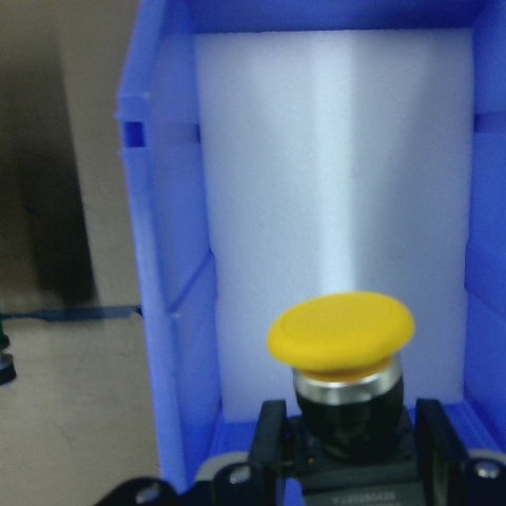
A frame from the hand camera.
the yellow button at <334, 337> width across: 4.3 cm
